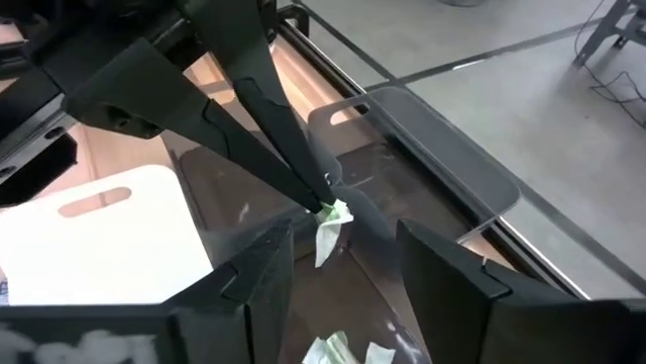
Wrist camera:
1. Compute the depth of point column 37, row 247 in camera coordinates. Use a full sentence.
Seen from the camera, point column 37, row 247 lies at a depth of 27.3 cm.
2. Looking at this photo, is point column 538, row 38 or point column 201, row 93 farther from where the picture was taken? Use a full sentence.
Comparing point column 538, row 38 with point column 201, row 93, the object at greater depth is point column 538, row 38.
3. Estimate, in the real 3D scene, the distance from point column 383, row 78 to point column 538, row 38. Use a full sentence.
As the crow flies, point column 383, row 78 to point column 538, row 38 is 163.2 cm.
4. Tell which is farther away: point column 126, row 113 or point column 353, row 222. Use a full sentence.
Checking point column 126, row 113 against point column 353, row 222, the farther from the camera turns out to be point column 353, row 222.
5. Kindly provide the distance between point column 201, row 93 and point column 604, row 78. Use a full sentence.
The distance separating point column 201, row 93 and point column 604, row 78 is roughly 322.9 cm.
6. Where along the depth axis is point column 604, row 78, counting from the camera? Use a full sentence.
The camera sees point column 604, row 78 at a depth of 241.2 cm.
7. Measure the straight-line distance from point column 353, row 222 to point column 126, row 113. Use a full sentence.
The distance of point column 353, row 222 from point column 126, row 113 is about 23.9 cm.
